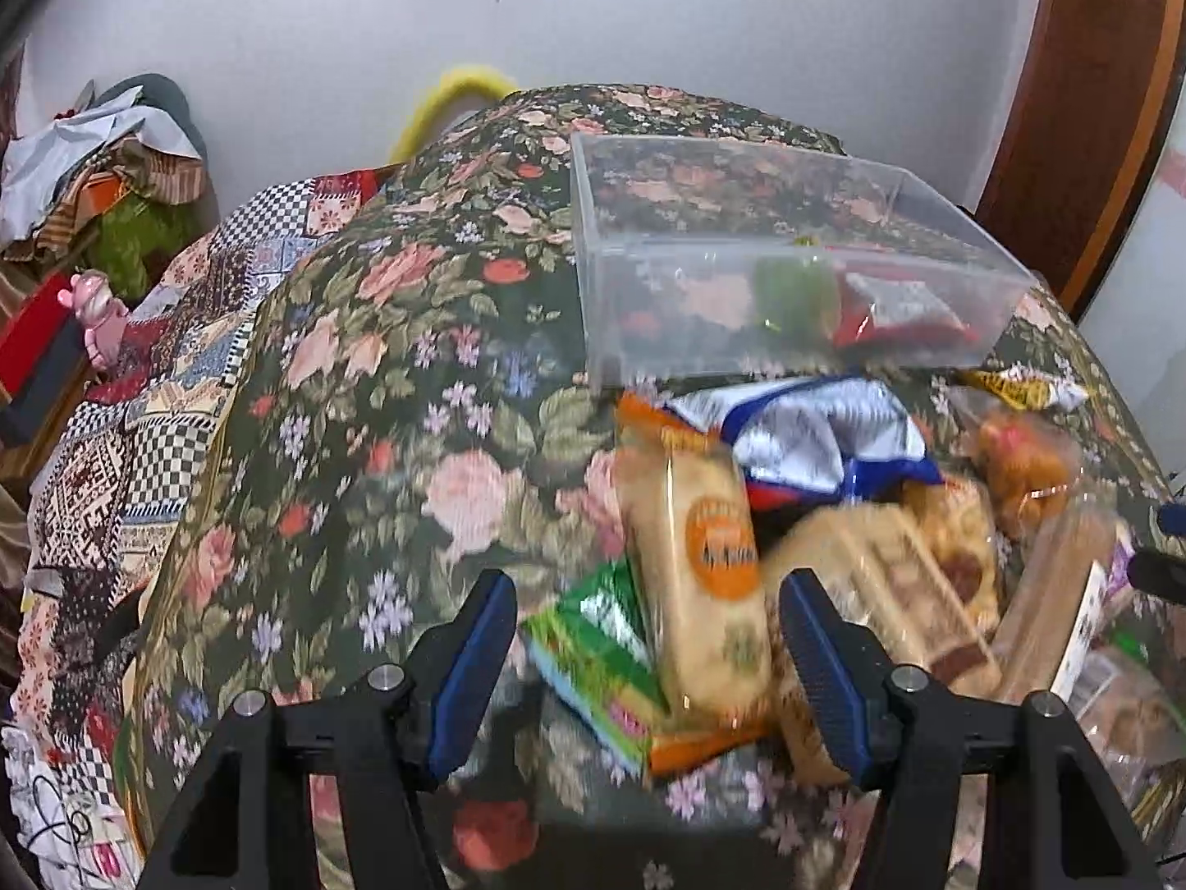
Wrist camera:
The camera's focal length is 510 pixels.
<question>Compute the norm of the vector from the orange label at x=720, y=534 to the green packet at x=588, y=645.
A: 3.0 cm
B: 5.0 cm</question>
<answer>B</answer>
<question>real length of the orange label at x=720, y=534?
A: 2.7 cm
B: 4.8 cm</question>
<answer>A</answer>
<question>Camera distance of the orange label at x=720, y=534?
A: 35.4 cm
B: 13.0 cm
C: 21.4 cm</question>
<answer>B</answer>
